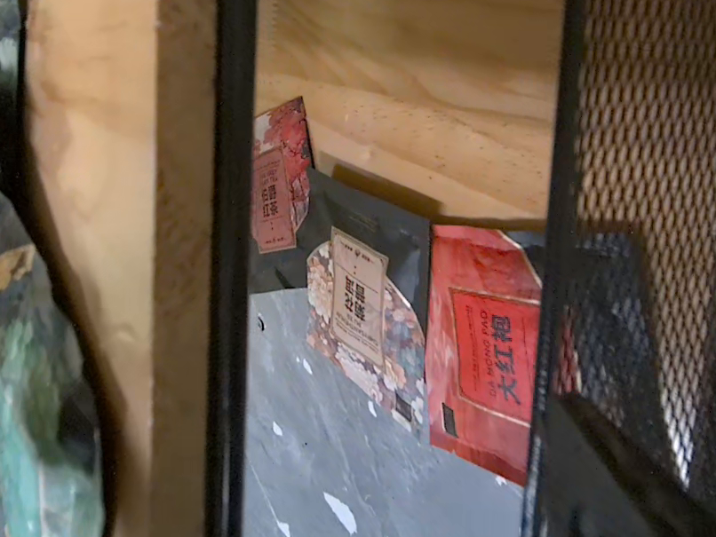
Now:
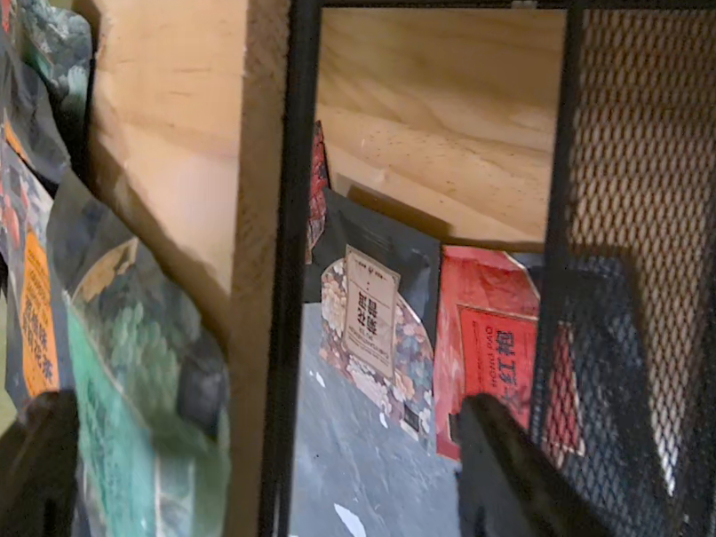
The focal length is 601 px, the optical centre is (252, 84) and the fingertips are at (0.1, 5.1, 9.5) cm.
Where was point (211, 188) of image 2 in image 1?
[129, 173]
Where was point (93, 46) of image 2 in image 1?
[22, 14]
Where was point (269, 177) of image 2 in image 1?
[199, 159]
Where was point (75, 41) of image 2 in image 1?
[4, 9]
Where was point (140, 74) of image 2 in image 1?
[65, 39]
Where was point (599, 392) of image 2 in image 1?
[604, 382]
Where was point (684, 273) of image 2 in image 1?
[700, 250]
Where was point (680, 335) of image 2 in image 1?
[696, 319]
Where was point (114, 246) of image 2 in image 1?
[11, 247]
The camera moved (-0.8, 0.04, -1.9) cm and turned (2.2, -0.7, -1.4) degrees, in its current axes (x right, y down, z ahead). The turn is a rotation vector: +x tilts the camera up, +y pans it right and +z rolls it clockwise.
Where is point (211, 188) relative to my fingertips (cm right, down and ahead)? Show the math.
In image 1: (129, 173)
Lens distortion: small
Corrected for the turn = (129, 173) rotated by (-2.2, 0.7, 1.4) degrees = (133, 194)
Disparity in x = 133 - 211 = -78 px
Pixels from centre = 133 - 252 = -119 px
Depth = (focal length × move right - pixels from centre × move ahead) / disparity = (601 × (-0.8) - (-119) × (-1.9)) / (-78) = (-480.8 - 226.1) / (-78) = -706.9 / (-78) = 9.1 cm
Right of the camera = (x - centre x) × depth / focal length = (211 - 252) × 9.1 / 601 = -0.6 cm
Down from the camera = (y - centre y) × depth / focal length = (188 - 84) × 9.1 / 601 = 1.6 cm
From the fingertips = (right, down, depth) - fingertips = (-0.6, 1.6, 9.1) - (0.1, 5.1, 9.5) = (-0.7, -3.5, -0.4) cm
Between the fingers? no
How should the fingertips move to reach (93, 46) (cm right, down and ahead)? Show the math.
In image 1: (22, 14)
Lens distortion: small
Corrected for the turn = (22, 14) rotated by (-2.2, 0.7, 1.4) degrees = (33, 32)
Disparity in x = 33 - 93 = -60 px
Pixels from centre = 33 - 252 = -219 px
Depth = (focal length × move right - pixels from centre × move ahead) / disparity = (601 × (-0.8) - (-219) × (-1.9)) / (-60) = (-480.8 - 416.1) / (-60) = -896.9 / (-60) = 14.9 cm
Right of the camera = (x - centre x) × depth / focal length = (93 - 252) × 14.9 / 601 = -3.9 cm
Down from the camera = (y - centre y) × depth / focal length = (46 - 84) × 14.9 / 601 = -0.9 cm
From the fingertips = (right, down, depth) - fingertips = (-3.9, -0.9, 14.9) - (0.1, 5.1, 9.5) = (-4.0, -6.0, 5.4) cm
Between the fingers? no
